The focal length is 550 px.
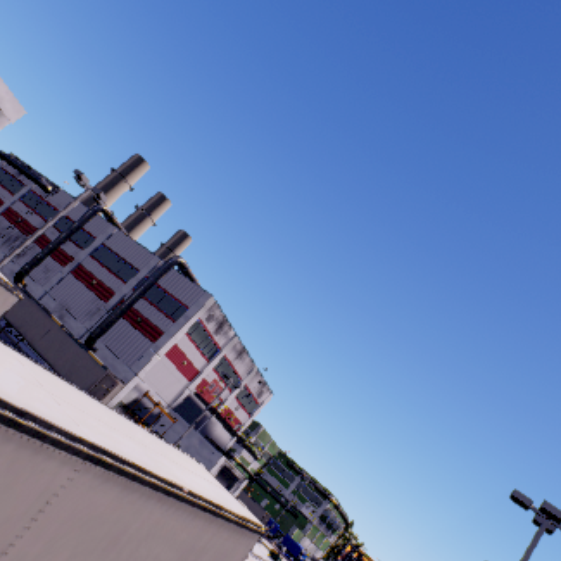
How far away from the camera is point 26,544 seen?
7.26 metres

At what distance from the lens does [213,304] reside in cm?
5496

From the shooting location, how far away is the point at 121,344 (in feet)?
175

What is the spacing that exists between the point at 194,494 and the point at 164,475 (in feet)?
3.27

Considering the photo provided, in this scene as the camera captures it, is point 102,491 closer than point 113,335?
Yes

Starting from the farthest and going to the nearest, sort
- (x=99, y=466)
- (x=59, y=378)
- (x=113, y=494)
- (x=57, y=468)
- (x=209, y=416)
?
(x=209, y=416) → (x=59, y=378) → (x=113, y=494) → (x=99, y=466) → (x=57, y=468)

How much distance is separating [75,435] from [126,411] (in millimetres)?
48715

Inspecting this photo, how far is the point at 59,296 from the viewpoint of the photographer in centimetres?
5875

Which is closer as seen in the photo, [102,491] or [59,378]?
[102,491]

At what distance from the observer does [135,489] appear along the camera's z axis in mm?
8523

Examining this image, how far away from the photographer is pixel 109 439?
335 inches

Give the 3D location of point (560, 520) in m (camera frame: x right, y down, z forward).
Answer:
(8.41, 7.17, 16.66)

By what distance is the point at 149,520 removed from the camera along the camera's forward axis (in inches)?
365

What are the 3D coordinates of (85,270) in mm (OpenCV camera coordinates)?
(-20843, -1217, 59965)

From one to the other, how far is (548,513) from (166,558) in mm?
12339

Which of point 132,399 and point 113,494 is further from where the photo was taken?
point 132,399

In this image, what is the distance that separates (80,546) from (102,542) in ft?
1.49

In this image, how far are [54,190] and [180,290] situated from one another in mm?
25428

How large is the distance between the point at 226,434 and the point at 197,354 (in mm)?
17191

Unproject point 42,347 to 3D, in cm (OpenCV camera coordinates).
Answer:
(-1913, 534, 4545)

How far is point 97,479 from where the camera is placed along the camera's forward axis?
7710mm

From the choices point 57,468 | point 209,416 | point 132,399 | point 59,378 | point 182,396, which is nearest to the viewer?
point 57,468

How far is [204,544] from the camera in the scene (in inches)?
447
